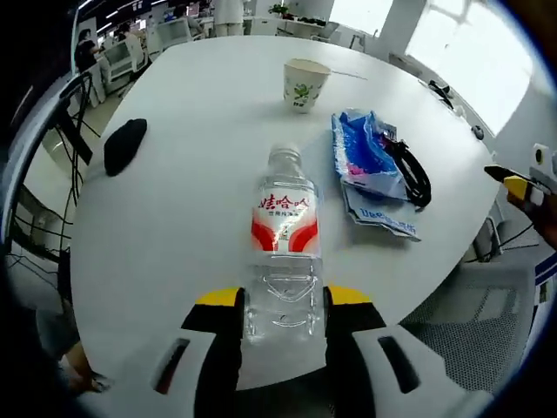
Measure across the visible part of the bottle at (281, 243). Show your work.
Actual span: about 4.4 cm
Endpoints: (252, 243), (318, 243)
Span in the image = 318 - 252 = 66 px
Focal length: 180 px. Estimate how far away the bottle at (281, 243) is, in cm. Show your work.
Distance from the camera = focal length * actual span / span in the image = 180 * 4.4 / 66 = 12.0 cm
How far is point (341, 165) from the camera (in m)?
0.198
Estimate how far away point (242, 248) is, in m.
0.162
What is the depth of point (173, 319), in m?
0.119
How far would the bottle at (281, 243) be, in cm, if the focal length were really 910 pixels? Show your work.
Distance from the camera = focal length * actual span / span in the image = 910 * 4.4 / 66 = 60.7 cm
